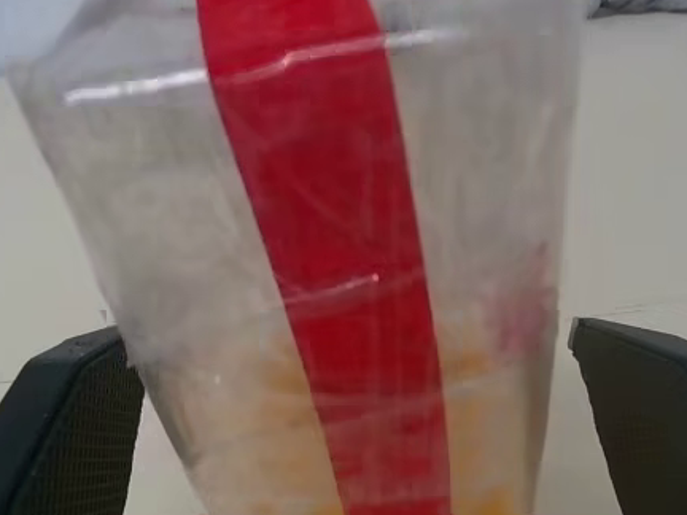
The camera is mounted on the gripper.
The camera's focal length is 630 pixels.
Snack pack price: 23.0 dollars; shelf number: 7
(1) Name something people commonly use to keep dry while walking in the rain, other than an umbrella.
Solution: A raincoat
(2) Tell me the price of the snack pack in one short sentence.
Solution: The snack pack costs 23.0 dollars.
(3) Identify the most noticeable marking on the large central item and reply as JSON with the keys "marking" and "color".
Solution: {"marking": "wide lengthwise stripe", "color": "red"}
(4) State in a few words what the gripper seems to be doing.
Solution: Handling a see-through package
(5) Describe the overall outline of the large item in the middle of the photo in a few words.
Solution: Tapered, narrower toward the bottom
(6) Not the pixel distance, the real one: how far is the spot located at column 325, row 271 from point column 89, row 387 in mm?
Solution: 32
